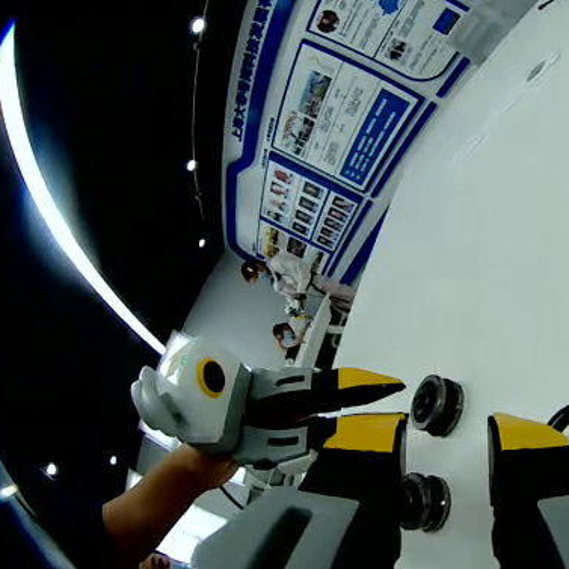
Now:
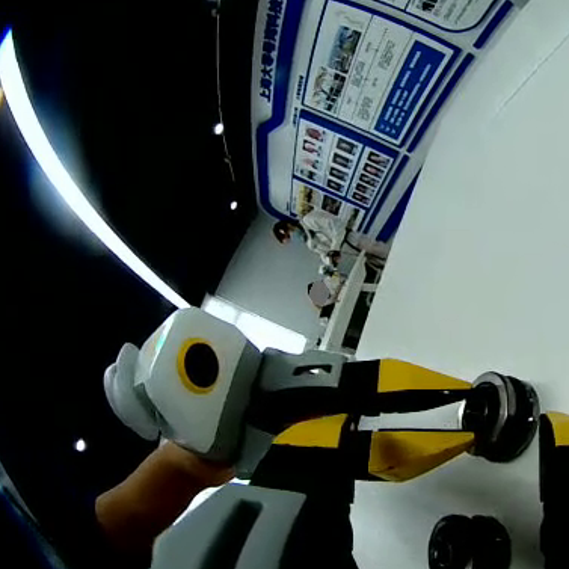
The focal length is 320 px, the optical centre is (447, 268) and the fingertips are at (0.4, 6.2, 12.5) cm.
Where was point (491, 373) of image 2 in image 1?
[432, 376]
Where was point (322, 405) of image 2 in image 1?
[301, 404]
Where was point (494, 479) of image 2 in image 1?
[432, 448]
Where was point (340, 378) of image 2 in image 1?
[311, 383]
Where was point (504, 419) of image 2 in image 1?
[439, 407]
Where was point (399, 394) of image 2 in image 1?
[351, 389]
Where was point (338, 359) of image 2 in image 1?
[309, 371]
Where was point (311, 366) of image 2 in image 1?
[289, 377]
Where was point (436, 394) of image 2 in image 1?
[378, 388]
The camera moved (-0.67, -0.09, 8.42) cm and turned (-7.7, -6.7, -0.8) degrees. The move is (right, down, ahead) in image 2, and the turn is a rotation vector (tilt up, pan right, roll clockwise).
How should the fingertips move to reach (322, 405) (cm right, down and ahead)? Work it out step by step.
In image 1: (301, 404)
Lens distortion: too large to triangulate
Depth ≈ 15.0 cm
Right of the camera ≈ -6.6 cm
Down from the camera ≈ 7.3 cm
From the fingertips = (right, down, depth) − fingertips = (-6.6, 7.3, 15.0) − (0.4, 6.2, 12.5) = (-7.0, 1.1, 2.5) cm
If I closed now, would that point be between the fingertips? no
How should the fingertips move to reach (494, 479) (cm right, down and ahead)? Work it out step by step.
In image 1: (432, 448)
Lens distortion: large, but it has little effect on this depth
Corrected for the turn = (432, 448) rotated by (7.7, 6.7, 0.8) degrees = (467, 395)
Shift in y = 395 − 479 = -84 px
Pixels from centre = 395 − 268 = 127 px
Depth = (focal length × move down − pixels from centre × move ahead) ÷ shift = (320 × (-0.09) − 127 × 8.42) ÷ (-84) = (-28.8 − 1069.34) ÷ (-84) = -1098.14 ÷ (-84) = 13.1 cm
Right of the camera ≈ 2.3 cm
Down from the camera ≈ 10.4 cm
From the fingertips = (right, down, depth) − fingertips = (2.3, 10.4, 13.1) − (0.4, 6.2, 12.5) = (1.9, 4.2, 0.6) cm
If I closed now, would that point be between the fingertips? no
